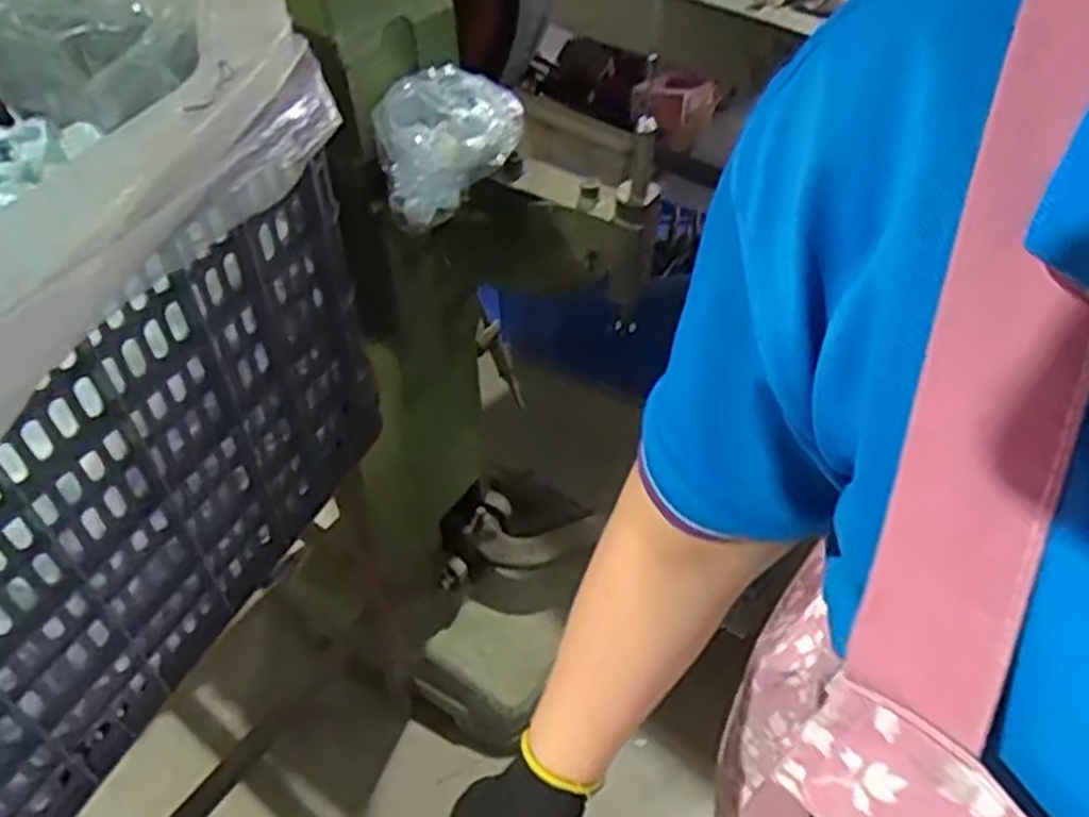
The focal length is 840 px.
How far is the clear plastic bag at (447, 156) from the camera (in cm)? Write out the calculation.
Edge pixels: (431, 66), (430, 229)
True size: about 15.7 cm
Apparent size = sqrt((431 - 430)^2 + (229 - 66)^2) = 163 px
Depth = focal length * true size / apparent size = 840 * 15.7 / 163 = 80.9 cm
